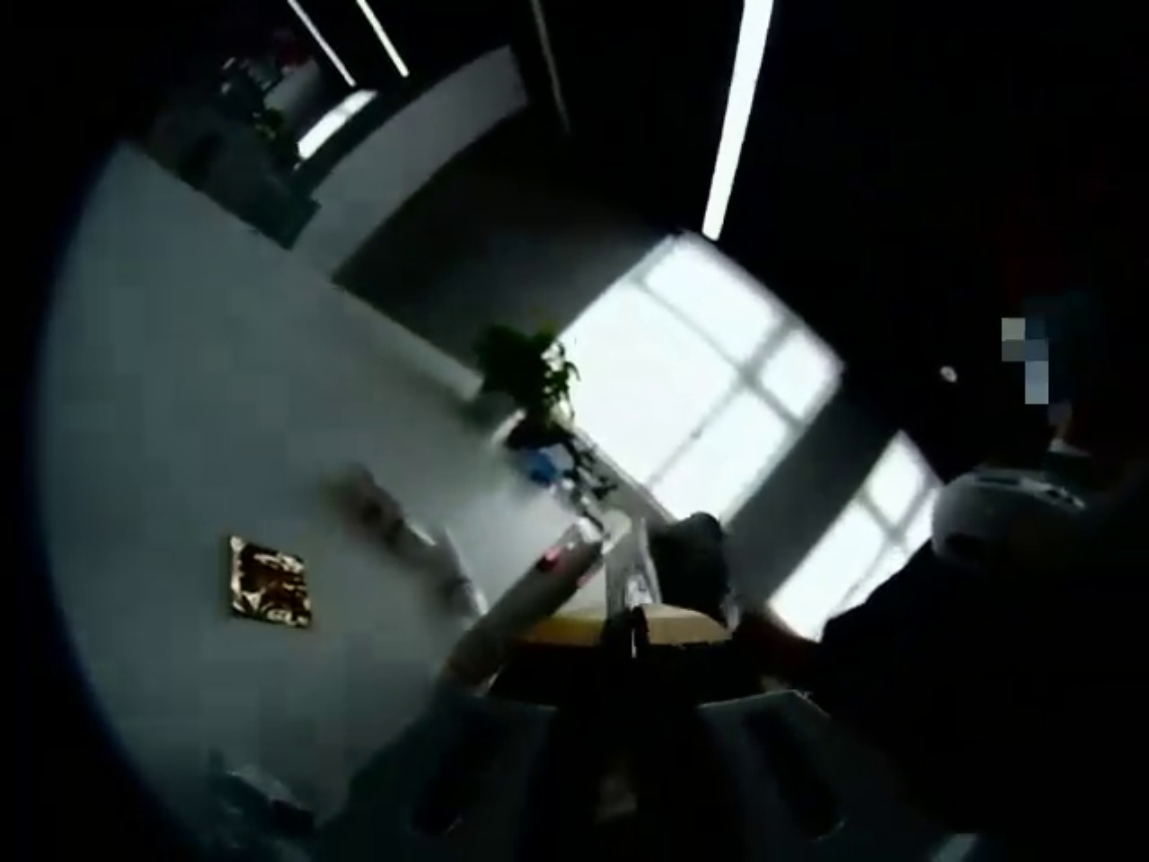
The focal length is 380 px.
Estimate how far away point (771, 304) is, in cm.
262.0
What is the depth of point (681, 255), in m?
2.66
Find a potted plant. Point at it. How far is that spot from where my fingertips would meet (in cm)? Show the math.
Where the fingertips would meet: at (604, 588), depth ≈ 12.4 cm
Potted plant: at (525, 367), depth ≈ 111.5 cm
Forward = object depth - fingertip depth = 111.5 - 12.4 = 99.1 cm
Right of the fingertips ≈ -25.8 cm
Down from the fingertips ≈ -27.5 cm
Total distance = sqrt(forward^2 + right^2 + down^2) = sqrt(99.1^2 + (-25.8)^2 + (-27.5)^2) = 106.0 cm
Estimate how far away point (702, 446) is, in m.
2.54
